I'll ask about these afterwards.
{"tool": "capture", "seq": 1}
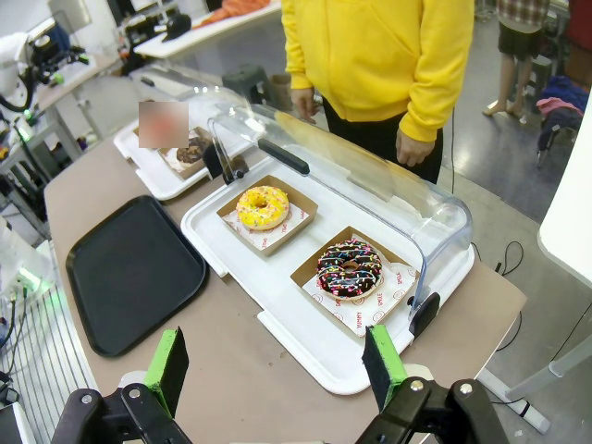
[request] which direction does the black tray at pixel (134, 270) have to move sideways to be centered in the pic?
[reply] Right.
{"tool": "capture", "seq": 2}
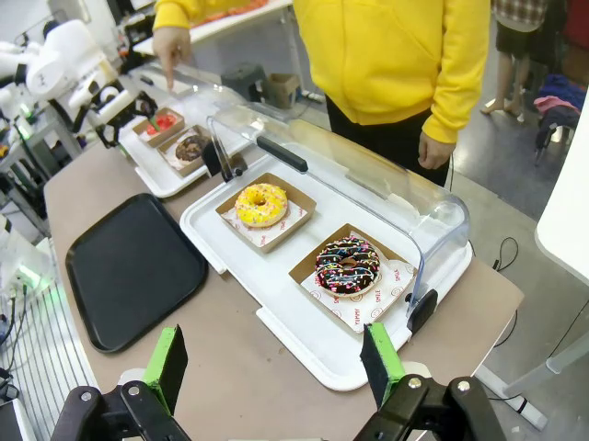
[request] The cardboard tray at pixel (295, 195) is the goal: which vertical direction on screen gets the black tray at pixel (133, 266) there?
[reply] Up.
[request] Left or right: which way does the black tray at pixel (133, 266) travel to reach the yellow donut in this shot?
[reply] Right.
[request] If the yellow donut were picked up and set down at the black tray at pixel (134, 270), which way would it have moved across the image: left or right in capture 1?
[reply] Left.
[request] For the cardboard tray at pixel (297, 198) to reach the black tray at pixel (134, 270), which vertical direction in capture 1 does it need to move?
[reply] Down.
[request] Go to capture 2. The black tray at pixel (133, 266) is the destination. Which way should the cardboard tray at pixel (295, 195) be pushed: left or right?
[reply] Left.
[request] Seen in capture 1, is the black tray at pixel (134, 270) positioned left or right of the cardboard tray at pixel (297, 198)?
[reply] Left.
